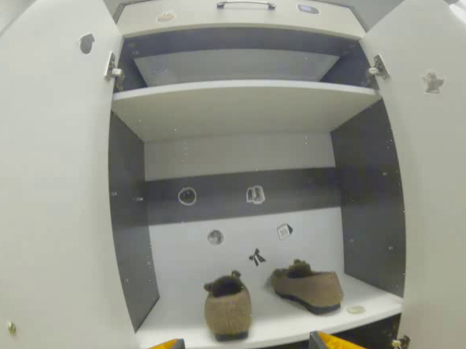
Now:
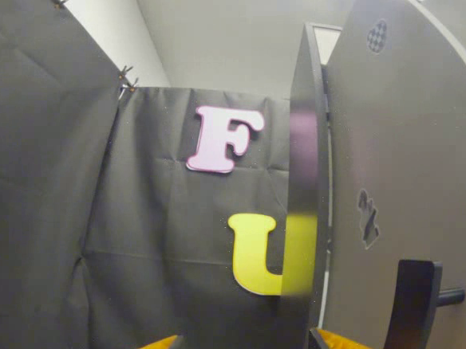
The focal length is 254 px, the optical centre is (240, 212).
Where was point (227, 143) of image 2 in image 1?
hidden
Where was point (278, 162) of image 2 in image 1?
hidden
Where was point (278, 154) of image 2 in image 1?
hidden
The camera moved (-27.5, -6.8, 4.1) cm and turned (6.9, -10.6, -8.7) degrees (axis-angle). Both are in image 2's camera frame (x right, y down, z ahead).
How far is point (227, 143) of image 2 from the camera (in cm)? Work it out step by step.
Match in image 1: hidden, so can't triangulate
Depth ≈ 110.2 cm
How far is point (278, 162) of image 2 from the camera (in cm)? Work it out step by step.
Match in image 1: hidden, so can't triangulate
Depth ≈ 109.7 cm
